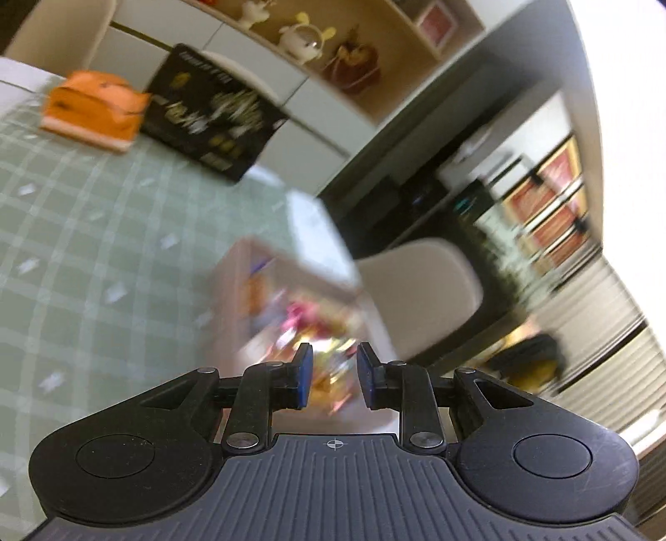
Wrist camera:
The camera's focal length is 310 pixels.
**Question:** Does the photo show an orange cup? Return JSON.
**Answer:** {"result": false}

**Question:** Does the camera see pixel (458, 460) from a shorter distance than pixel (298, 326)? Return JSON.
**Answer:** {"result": true}

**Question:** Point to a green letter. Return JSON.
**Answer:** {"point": null}

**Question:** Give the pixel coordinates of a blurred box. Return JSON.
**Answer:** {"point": [233, 300]}

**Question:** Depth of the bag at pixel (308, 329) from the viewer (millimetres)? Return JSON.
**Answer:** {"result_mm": 337}

